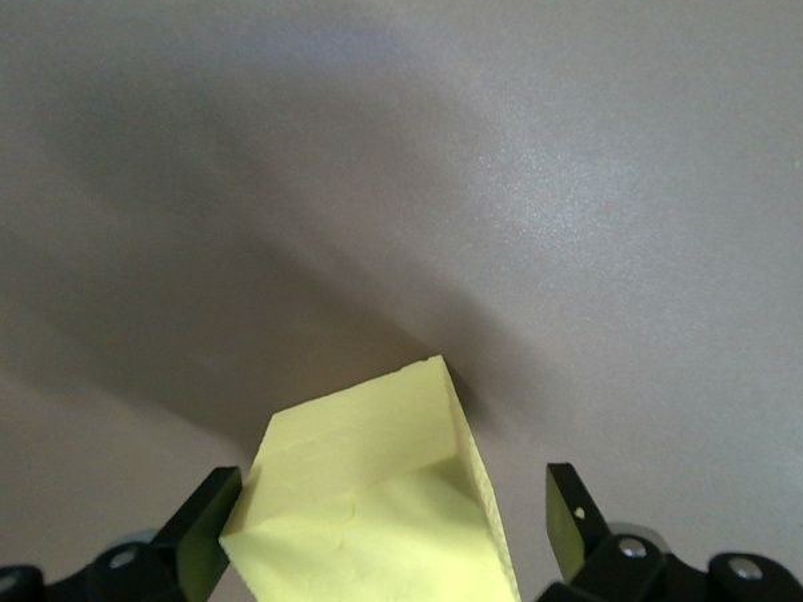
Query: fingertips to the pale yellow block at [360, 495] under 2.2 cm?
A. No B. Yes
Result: A
